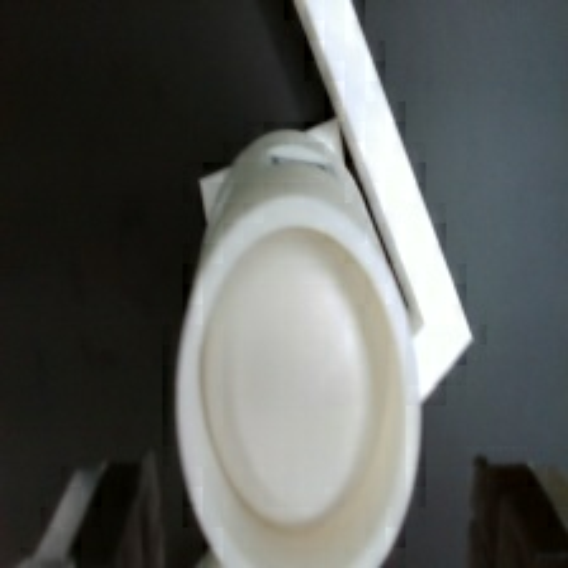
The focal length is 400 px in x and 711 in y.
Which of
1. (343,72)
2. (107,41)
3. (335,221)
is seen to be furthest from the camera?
(107,41)

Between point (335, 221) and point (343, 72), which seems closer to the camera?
point (335, 221)

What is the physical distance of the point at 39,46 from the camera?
0.238 m

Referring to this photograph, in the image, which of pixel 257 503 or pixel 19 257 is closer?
pixel 257 503

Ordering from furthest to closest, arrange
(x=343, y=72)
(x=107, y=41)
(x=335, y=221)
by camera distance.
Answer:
(x=107, y=41) > (x=343, y=72) > (x=335, y=221)

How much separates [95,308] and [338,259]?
0.671ft

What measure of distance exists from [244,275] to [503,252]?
0.703 ft

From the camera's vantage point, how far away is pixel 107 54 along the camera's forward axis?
0.239 meters

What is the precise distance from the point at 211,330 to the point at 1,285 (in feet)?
0.717

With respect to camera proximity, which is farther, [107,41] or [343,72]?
[107,41]

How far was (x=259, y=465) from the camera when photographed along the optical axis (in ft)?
0.345

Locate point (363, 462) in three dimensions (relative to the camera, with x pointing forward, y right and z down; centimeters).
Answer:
(10.6, 2.0, 2.7)

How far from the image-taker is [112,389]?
25.6 cm

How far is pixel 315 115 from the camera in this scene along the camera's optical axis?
24.4 centimetres

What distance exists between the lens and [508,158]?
249 millimetres

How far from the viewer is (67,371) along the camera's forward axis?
0.835 feet

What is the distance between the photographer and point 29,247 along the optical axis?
0.248m

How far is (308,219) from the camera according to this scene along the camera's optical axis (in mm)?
90

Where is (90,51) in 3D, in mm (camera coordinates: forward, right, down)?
(239, -118, -76)

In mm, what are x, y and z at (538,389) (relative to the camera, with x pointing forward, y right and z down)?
(260, 162, 40)

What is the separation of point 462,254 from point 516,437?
0.078m

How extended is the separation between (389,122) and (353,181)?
3.4cm

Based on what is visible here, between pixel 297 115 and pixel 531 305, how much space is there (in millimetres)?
163
